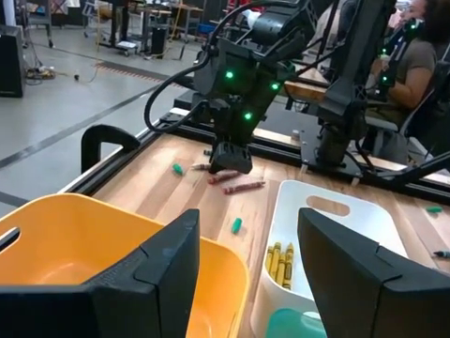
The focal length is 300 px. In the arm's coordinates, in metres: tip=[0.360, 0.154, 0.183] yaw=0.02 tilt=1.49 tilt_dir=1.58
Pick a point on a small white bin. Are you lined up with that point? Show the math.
Small white bin: pixel (368, 220)
Going straight down, the gripper lands: below the picture
Gap right in the picture ≈ 0.199 m
Gap up in the picture ≈ 0.234 m
Picture right, in the arm's axes = (cos(yaw), sin(yaw)) = (cos(0.02), sin(0.02)) = (1.000, 0.020)
Picture up, in the arm's axes = (-sin(yaw), cos(yaw)) = (-0.020, 1.000)
Move = gap right × picture right + gap up × picture up = 0.199 × (1.000, 0.020) + 0.234 × (-0.020, 1.000) = (0.194, 0.238) m
New position = tip + move = (0.360, 0.154) + (0.194, 0.238) = (0.554, 0.392) m
Length of the move = √(0.194² + 0.238²) = 0.307 m
Lined up (within 0.02 m)? 0.307 ≥ 0.02, so no
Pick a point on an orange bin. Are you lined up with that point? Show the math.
Orange bin: pixel (79, 234)
Going straight down, the gripper lands: below the picture
Gap right in the picture ≈ -0.130 m
Gap up in the picture ≈ 0.150 m
Picture right, in the arm's axes = (cos(yaw), sin(yaw)) = (cos(0.02), sin(0.02)) = (1.000, 0.020)
Picture up, in the arm's axes = (-sin(yaw), cos(yaw)) = (-0.020, 1.000)
Move = gap right × picture right + gap up × picture up = -0.130 × (1.000, 0.020) + 0.150 × (-0.020, 1.000) = (-0.133, 0.147) m
New position = tip + move = (0.360, 0.154) + (-0.133, 0.147) = (0.227, 0.301) m
Length of the move = √((-0.133)² + 0.147²) = 0.198 m
Lined up (within 0.02 m)? 0.198 ≥ 0.02, so no
